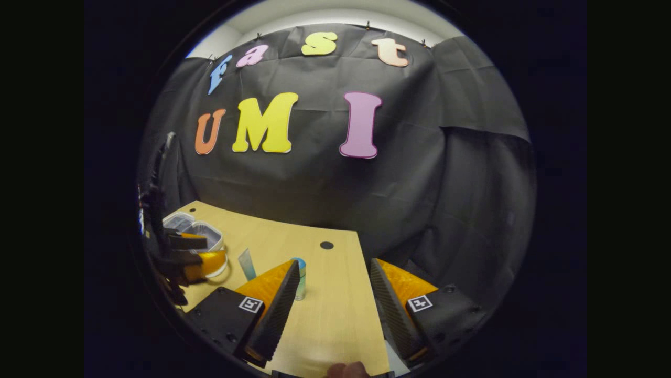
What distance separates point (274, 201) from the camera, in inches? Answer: 31.1 inches or so.
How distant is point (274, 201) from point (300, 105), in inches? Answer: It comes to 20.4 inches.
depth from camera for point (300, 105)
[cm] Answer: Approximately 63.9 centimetres.
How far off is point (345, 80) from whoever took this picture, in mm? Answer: Estimated at 588 millimetres.
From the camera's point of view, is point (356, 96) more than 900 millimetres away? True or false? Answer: False
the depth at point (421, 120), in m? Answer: Maybe 0.665 metres.
